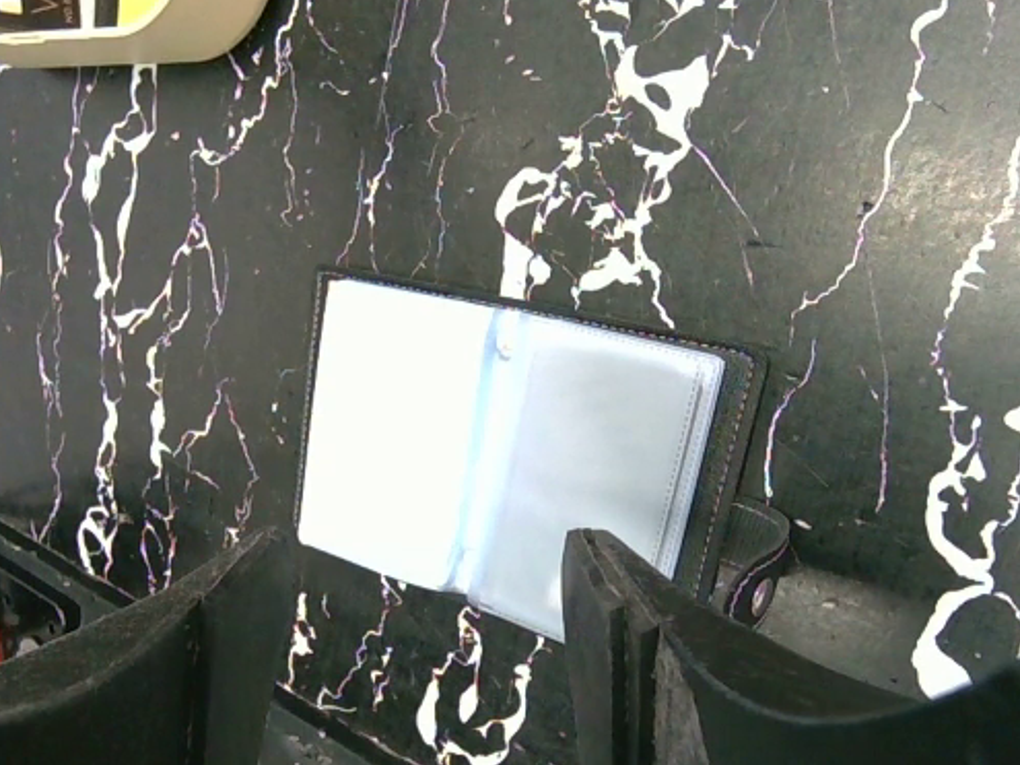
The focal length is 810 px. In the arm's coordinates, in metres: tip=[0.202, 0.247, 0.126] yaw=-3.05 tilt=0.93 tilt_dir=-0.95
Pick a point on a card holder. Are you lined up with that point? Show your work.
Card holder: pixel (483, 427)
Where the gripper would land if lowered straight down: (637, 473)
Offset right in the image ≈ -0.051 m
Offset up in the image ≈ 0.011 m
Image right, in the arm's axes = (cos(yaw), sin(yaw)) = (cos(-3.05), sin(-3.05)) = (-0.996, -0.091)
Image up, in the arm's axes = (-sin(yaw), cos(yaw)) = (0.091, -0.996)
Move = offset right × image right + offset up × image up = -0.051 × (-0.996, -0.091) + 0.011 × (0.091, -0.996) = (0.052, -0.006) m
Target = tip + move = (0.202, 0.247) + (0.052, -0.006) = (0.254, 0.241) m
Distance to move = √(0.052² + (-0.006)²) = 0.052 m
Lined up (within 0.02 m)? 0.052 ≥ 0.02, so no
